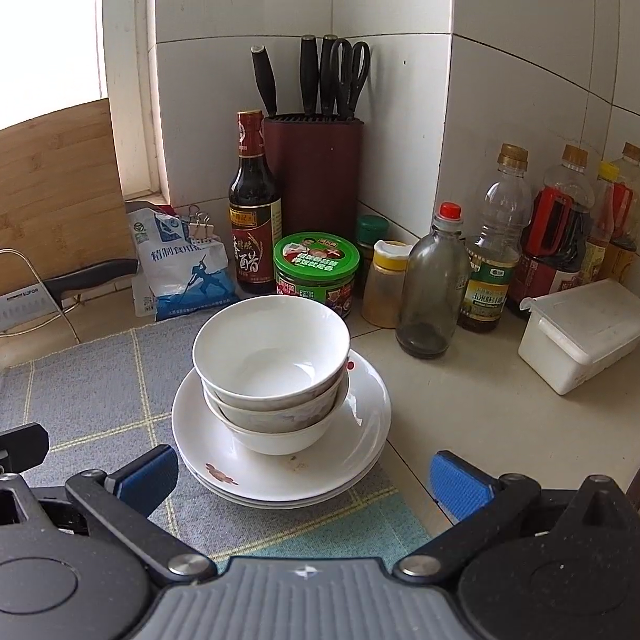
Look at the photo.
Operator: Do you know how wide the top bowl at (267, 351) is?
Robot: 0.109 m.
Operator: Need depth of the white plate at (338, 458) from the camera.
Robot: 0.309 m.
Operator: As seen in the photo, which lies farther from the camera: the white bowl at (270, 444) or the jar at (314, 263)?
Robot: The jar.
